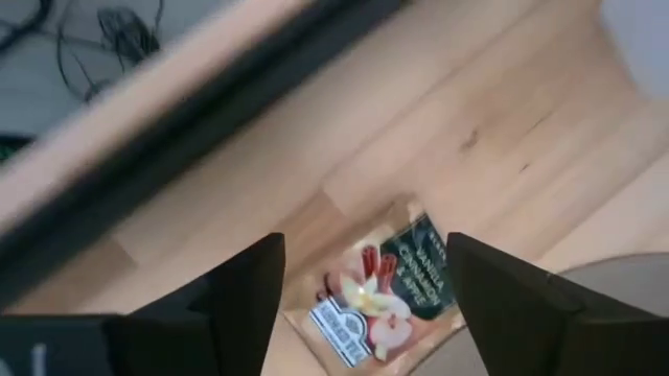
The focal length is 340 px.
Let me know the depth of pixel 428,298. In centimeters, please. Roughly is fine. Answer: The camera is 15 centimeters from pixel 428,298.
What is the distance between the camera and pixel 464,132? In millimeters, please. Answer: Close to 152 millimeters.
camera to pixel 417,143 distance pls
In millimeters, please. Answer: Approximately 149 millimeters.
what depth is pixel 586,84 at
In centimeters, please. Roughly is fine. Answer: It's roughly 16 centimeters from the lens.
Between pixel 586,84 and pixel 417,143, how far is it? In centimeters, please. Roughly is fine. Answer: 9 centimeters
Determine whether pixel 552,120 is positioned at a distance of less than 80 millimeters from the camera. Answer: no
